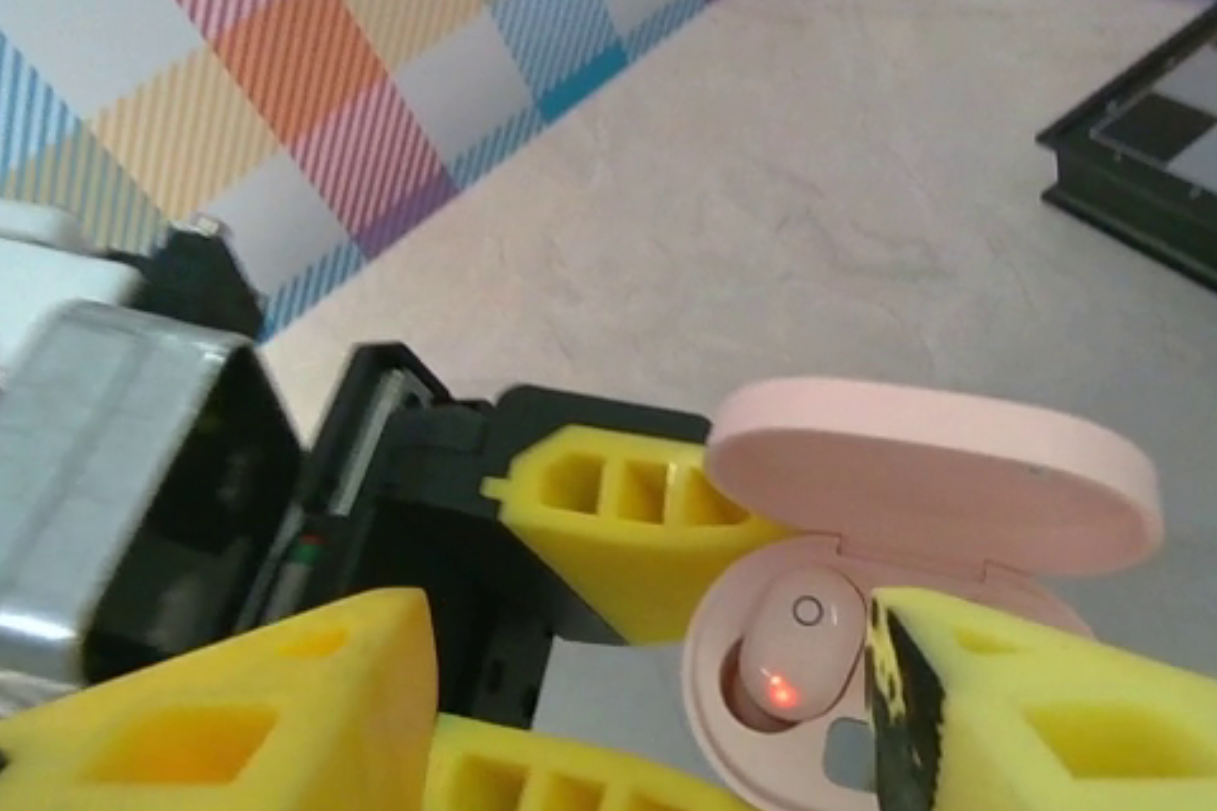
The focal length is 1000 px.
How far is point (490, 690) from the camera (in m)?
0.183
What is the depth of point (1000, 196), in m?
0.524
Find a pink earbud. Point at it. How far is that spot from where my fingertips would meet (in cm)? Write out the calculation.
Where the fingertips would meet: at (648, 640), depth: about 9.3 cm
Pink earbud: at (804, 634), depth: about 13.8 cm
Forward = object depth - fingertip depth = 13.8 - 9.3 = 4.5 cm
Right of the fingertips: about 2.3 cm
Down from the fingertips: about 1.6 cm
Distance = sqrt(forward^2 + right^2 + down^2) = sqrt(4.5^2 + 2.3^2 + 1.6^2) = 5.3 cm
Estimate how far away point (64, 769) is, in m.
0.061
